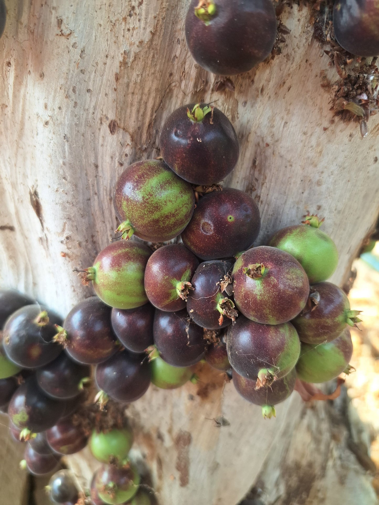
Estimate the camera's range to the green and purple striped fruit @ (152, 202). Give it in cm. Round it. 11 cm.
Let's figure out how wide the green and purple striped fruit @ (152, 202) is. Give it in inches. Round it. About 1 in, judging by the image.
